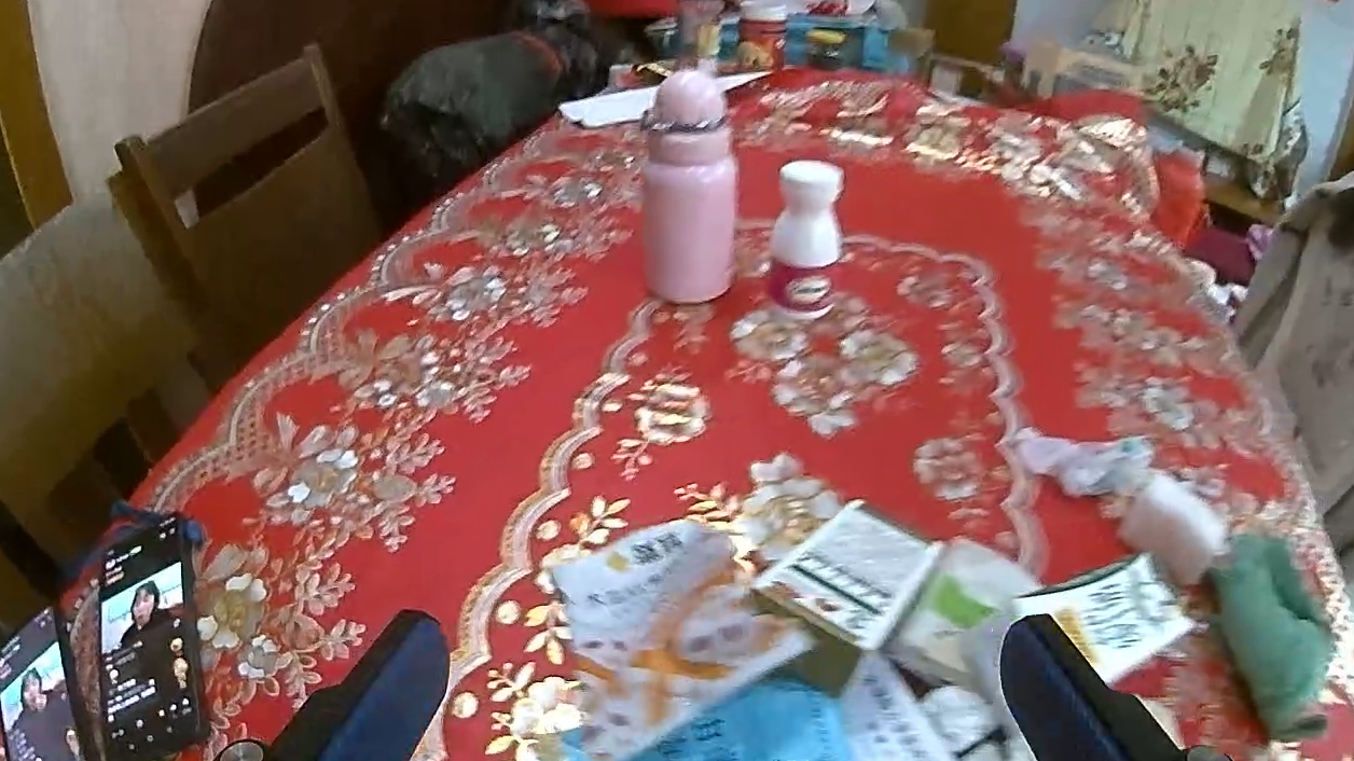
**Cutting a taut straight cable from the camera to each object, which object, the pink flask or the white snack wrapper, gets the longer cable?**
the pink flask

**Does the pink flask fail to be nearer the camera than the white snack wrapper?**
yes

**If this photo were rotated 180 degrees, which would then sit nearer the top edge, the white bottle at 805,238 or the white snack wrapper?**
the white snack wrapper

